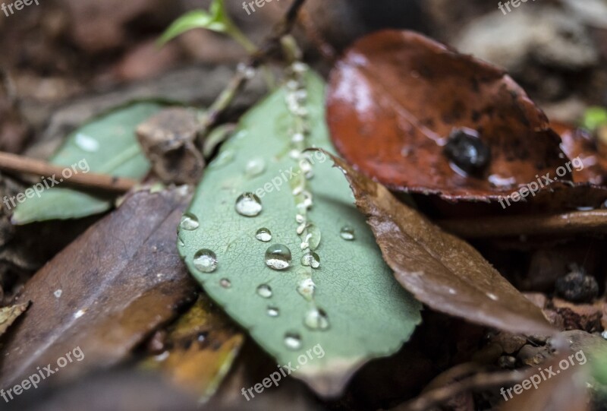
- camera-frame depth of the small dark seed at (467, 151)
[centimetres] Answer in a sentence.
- I'd estimate 11.3 cm.
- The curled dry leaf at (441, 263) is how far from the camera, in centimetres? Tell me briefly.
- Roughly 9.5 cm.
